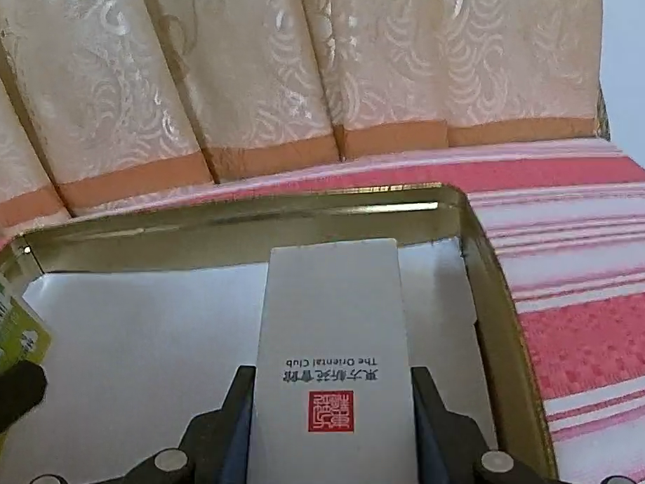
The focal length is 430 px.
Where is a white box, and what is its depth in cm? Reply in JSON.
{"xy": [334, 405], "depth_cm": 10.2}
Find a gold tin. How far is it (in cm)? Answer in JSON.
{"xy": [229, 231], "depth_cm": 23.7}
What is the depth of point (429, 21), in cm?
28.4
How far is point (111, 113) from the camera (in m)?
0.31
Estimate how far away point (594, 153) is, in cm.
33.6
